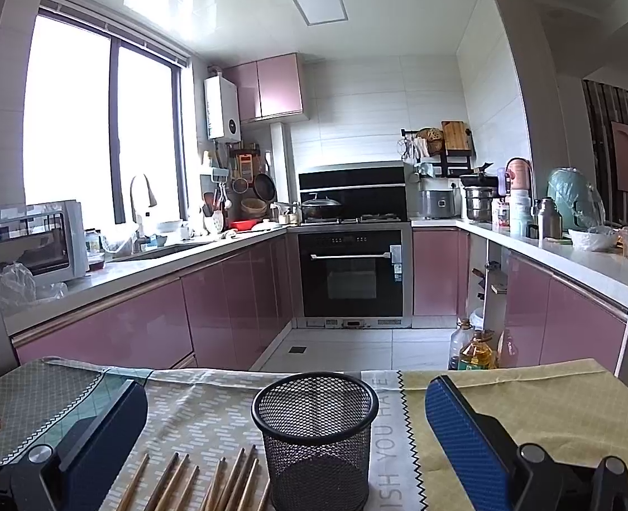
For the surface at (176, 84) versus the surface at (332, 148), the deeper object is the surface at (332, 148).
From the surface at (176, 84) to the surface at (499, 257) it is 8.2ft.
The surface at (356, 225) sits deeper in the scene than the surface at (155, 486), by 7.1ft.
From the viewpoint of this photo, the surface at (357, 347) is 7.2ft away.
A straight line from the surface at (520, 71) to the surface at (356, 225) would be 5.0ft long.
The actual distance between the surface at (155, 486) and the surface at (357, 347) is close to 6.8ft.
